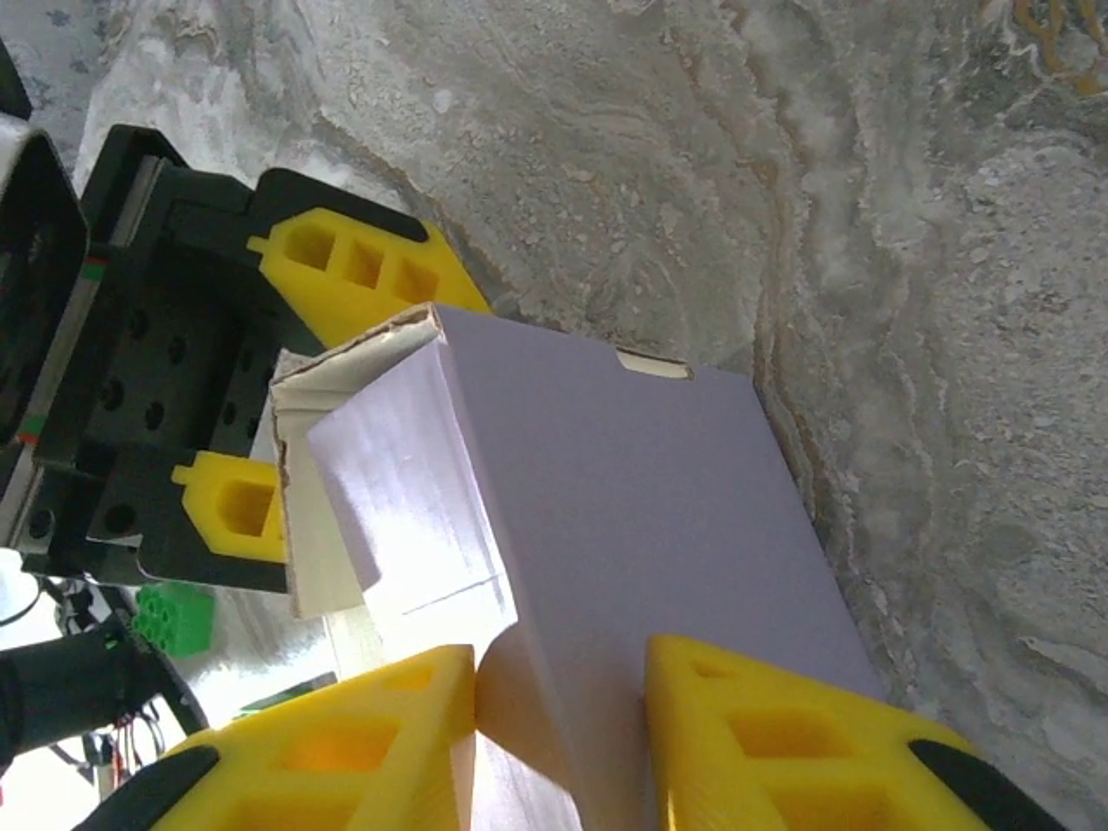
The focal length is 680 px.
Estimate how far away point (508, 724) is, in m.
0.087
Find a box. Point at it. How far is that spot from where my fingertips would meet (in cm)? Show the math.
Where the fingertips would meet: at (564, 672), depth ≈ 9.3 cm
Box: at (490, 475), depth ≈ 9.0 cm
Forward = object depth − fingertip depth = 9.0 − 9.3 = -0.3 cm
Right of the fingertips ≈ -1.0 cm
Down from the fingertips ≈ -2.8 cm
Total distance = √(forward² + right² + down²) = √((-0.3)² + (-1.0)² + (-2.8)²) = 3.0 cm
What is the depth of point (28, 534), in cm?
13.6
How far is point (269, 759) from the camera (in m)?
0.063
